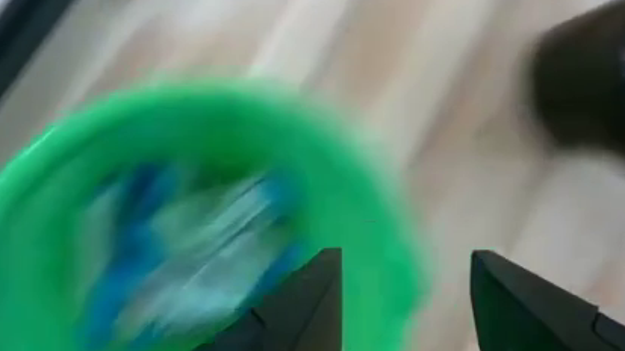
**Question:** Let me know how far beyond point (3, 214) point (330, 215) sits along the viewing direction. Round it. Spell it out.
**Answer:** Nine centimetres

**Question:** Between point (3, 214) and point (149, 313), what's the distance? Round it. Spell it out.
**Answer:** Twelve centimetres

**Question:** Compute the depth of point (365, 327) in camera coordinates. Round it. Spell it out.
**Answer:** Twenty-two centimetres

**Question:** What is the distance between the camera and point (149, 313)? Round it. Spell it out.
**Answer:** Twenty-six centimetres

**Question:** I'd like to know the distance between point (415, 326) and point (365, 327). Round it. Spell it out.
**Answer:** Sixteen centimetres

